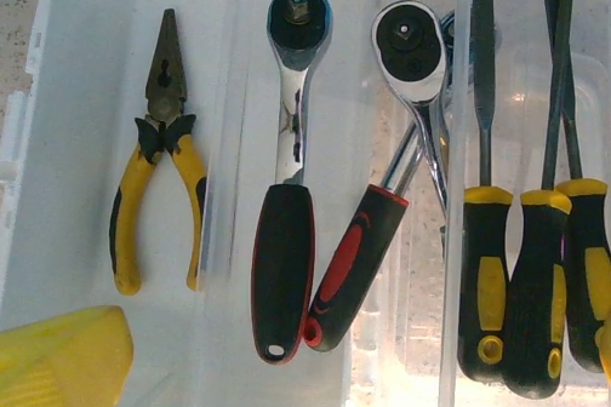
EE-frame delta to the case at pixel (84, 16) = Left: 0.140 metres, then up: 0.030 metres, then forward: 0.174 metres.
